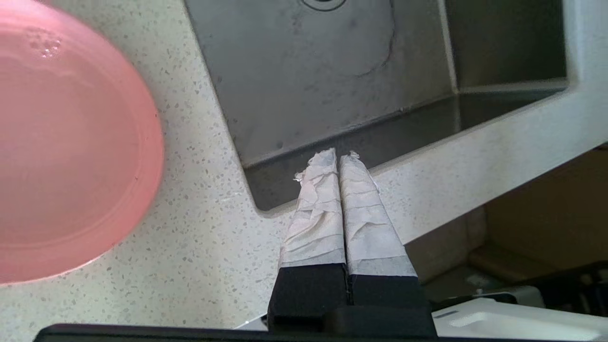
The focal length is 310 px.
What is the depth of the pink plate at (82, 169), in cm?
22.2
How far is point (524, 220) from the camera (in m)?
1.254
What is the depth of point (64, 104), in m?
0.234
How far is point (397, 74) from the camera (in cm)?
59.0
